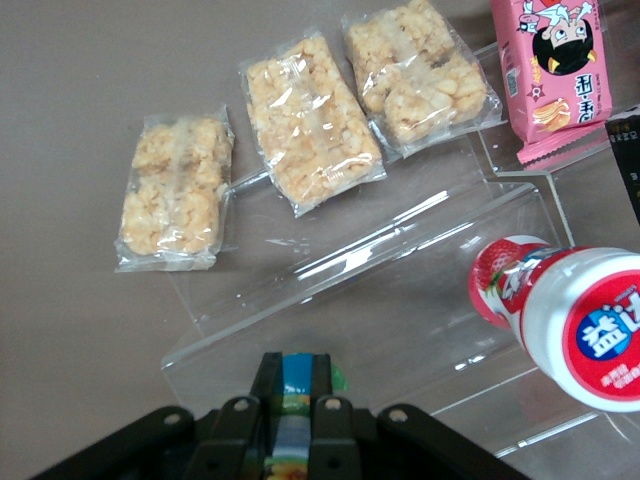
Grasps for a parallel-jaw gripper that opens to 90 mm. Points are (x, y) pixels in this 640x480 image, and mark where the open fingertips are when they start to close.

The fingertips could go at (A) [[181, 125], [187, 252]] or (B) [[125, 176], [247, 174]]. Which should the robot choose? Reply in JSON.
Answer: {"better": "B", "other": "finger_hits_object"}

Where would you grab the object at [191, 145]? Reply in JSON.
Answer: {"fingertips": [[125, 187], [245, 187]]}

